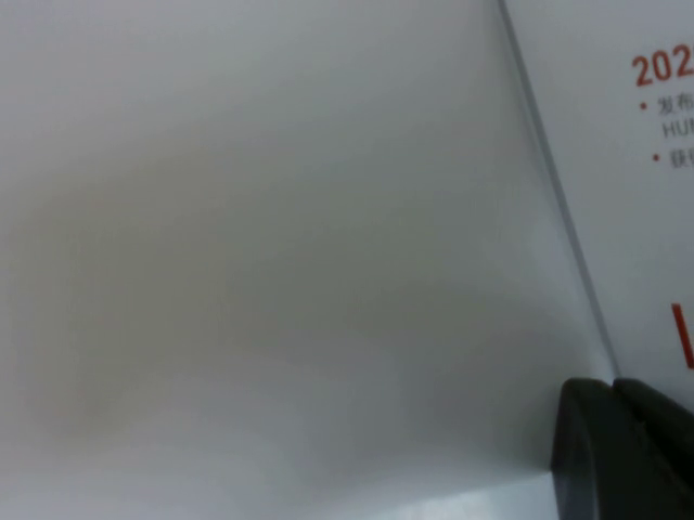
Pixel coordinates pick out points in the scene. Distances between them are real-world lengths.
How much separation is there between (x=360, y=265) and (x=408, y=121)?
3.0 cm

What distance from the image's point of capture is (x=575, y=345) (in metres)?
0.135

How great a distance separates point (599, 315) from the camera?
134 millimetres

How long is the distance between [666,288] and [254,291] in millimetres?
76

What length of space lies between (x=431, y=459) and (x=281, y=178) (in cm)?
6.3

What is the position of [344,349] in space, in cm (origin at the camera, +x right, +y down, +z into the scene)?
(0.0, 1.5, 12.5)

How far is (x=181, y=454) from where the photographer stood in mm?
112

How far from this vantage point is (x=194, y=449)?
11.3 centimetres

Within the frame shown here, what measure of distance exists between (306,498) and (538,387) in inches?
2.02

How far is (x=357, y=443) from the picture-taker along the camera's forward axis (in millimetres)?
126

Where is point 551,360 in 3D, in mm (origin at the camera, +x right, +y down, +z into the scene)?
(43, 19, 134)

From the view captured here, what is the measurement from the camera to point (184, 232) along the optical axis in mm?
114

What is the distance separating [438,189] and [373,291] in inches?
0.97

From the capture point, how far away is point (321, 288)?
12.4cm

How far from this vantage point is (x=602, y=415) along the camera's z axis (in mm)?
97

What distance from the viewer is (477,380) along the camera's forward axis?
0.432 feet

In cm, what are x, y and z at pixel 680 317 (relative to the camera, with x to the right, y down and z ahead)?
(6.2, 0.9, 12.1)

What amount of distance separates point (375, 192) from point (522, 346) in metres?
0.044
